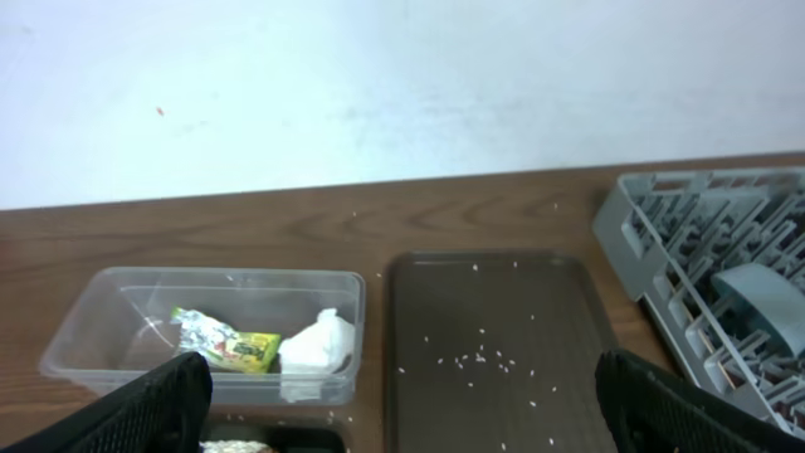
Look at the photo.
**Question:** How far must the end effector move forward until its tips are level with the white tissue @ 315,352 in meters?
**Answer:** 0.302 meters

**Question:** How far does the white tissue @ 315,352 sit to either side of the jaws in meters?
**Answer:** 0.109 meters left

